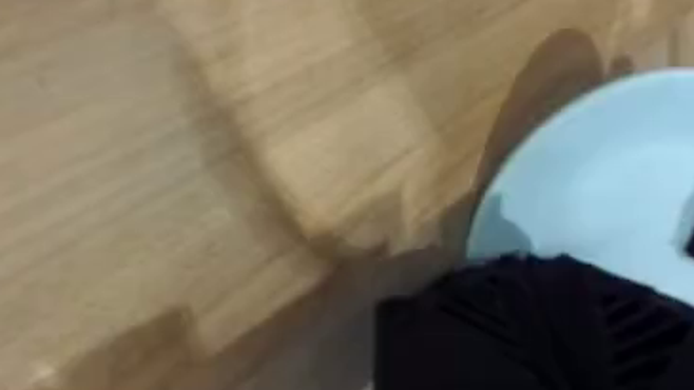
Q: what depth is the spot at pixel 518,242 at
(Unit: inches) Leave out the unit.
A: 7.6
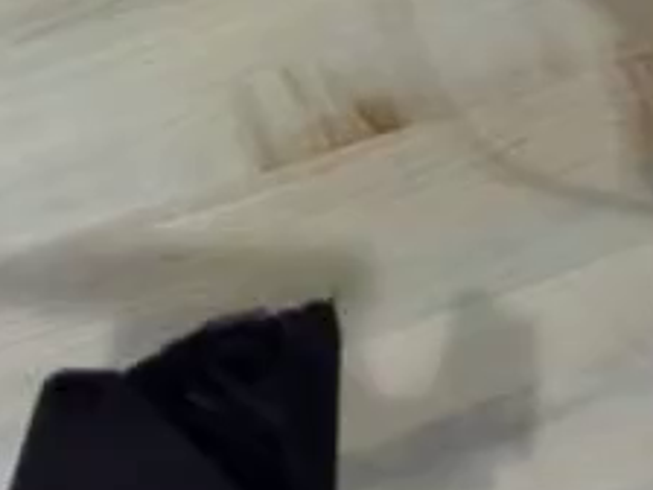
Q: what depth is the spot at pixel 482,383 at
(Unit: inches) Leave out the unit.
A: 20.1
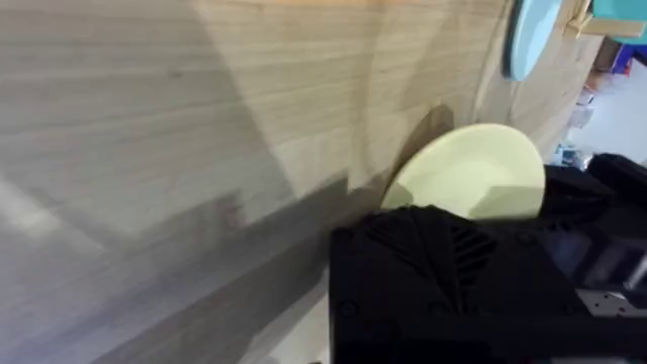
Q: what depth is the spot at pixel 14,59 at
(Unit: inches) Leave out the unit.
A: 2.4
